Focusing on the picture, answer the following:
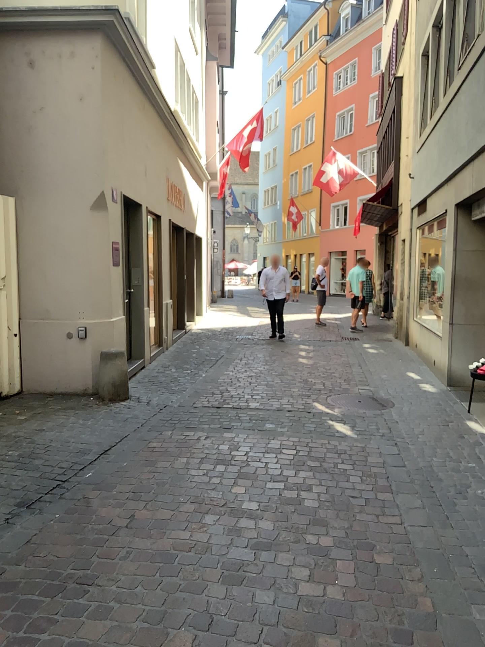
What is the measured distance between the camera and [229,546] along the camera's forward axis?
9.04 feet

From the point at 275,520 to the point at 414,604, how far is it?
3.00ft

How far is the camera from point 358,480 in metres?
3.68

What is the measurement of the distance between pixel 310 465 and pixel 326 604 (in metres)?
1.66

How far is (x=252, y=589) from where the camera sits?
239 cm

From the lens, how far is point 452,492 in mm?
3510

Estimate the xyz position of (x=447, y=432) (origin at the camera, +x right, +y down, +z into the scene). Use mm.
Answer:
(1793, 973, 4777)

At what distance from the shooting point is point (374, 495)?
11.3ft

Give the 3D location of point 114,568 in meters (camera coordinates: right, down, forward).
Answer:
(-0.61, 1.15, 2.54)

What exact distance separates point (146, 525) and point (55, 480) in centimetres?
99

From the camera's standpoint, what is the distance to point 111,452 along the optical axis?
417 centimetres

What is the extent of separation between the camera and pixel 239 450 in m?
4.27

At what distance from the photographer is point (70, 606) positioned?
7.40 ft

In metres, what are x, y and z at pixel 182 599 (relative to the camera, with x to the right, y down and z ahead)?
(-0.26, 1.18, 2.31)

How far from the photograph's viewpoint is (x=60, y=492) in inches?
135
